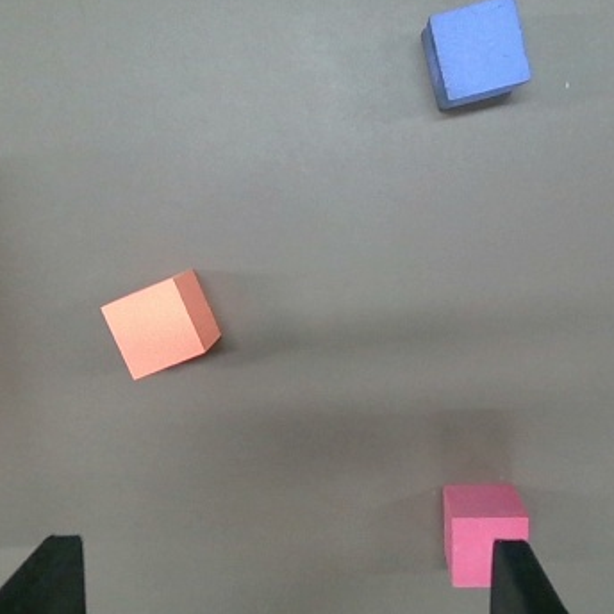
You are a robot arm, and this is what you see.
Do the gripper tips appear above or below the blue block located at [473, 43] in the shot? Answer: below
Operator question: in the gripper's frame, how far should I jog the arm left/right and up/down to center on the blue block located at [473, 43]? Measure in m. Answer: 0.105 to the right and 0.204 up
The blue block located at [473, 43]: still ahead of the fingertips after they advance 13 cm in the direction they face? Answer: yes
